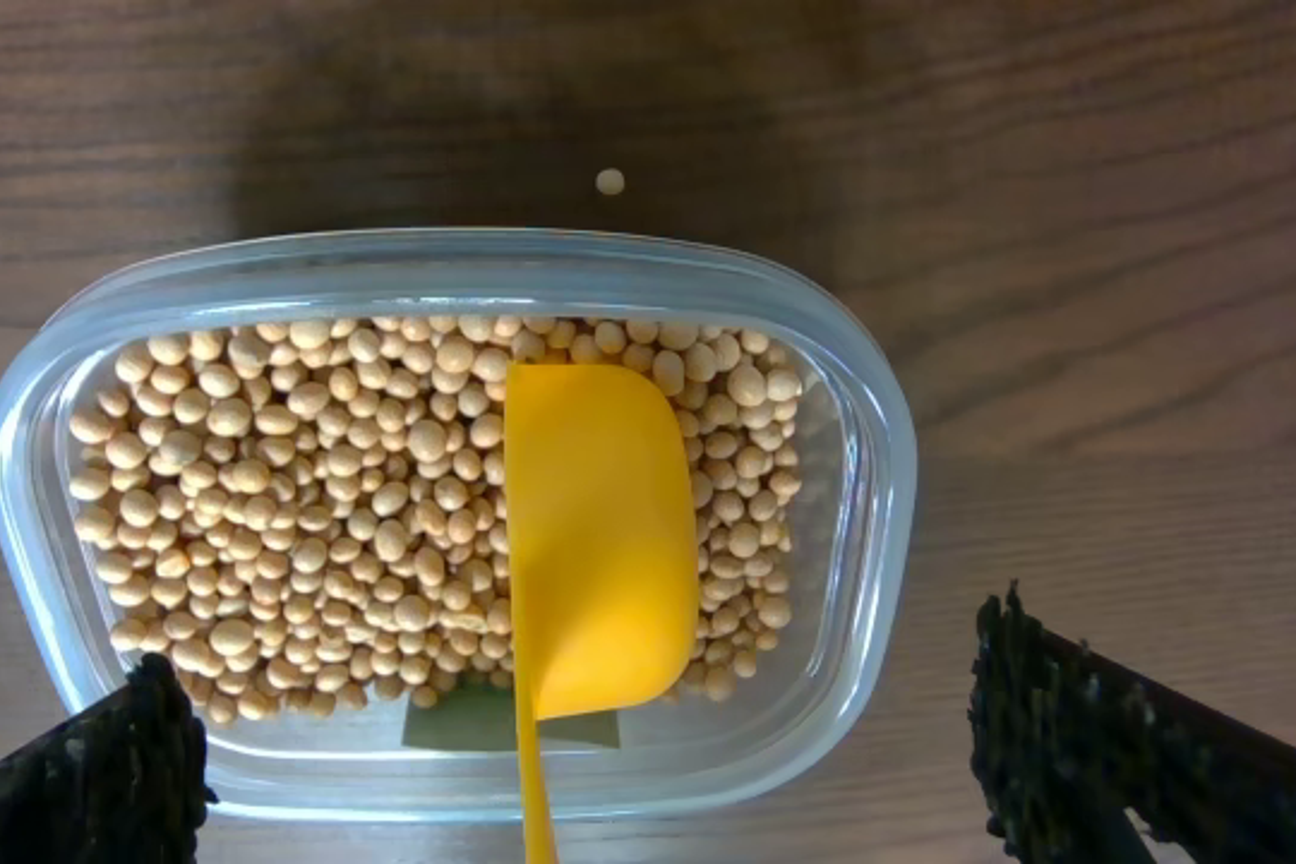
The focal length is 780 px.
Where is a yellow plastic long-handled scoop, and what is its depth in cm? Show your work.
Pixel: (598, 488)
Edges: (513, 615), (696, 606)
Size in the image = sqrt((696 - 513)^2 + (615 - 606)^2) = 183 px
Physical size ≈ 3.3 cm
Distance from the camera = focal length * physical size / size in the image = 780 * 3.3 / 183 = 14.1 cm
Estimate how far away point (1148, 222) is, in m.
0.185
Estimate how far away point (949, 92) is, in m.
0.173
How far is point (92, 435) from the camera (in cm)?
13.6
